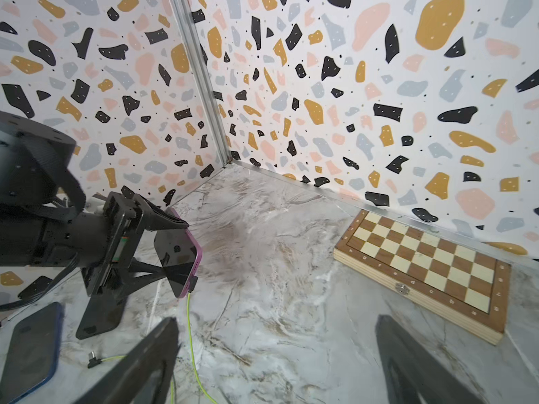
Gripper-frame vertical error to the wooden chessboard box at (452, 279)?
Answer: down: 6.7 inches
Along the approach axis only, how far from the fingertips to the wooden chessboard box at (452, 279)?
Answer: 7.9 inches
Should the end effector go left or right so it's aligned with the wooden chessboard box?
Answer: right
